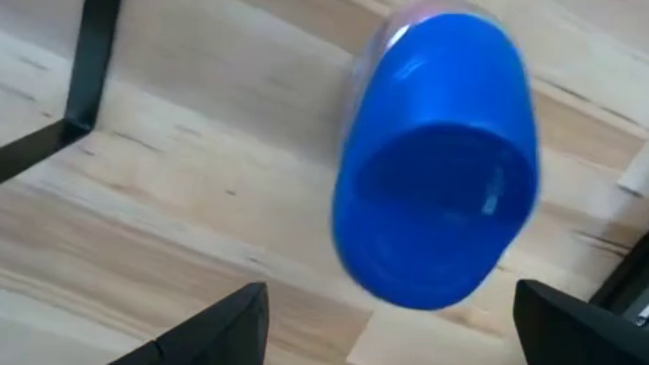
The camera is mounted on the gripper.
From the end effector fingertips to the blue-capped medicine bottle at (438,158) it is 3.5 cm.
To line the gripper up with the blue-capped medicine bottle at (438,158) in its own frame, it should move 0.9 cm right and 3.3 cm up.
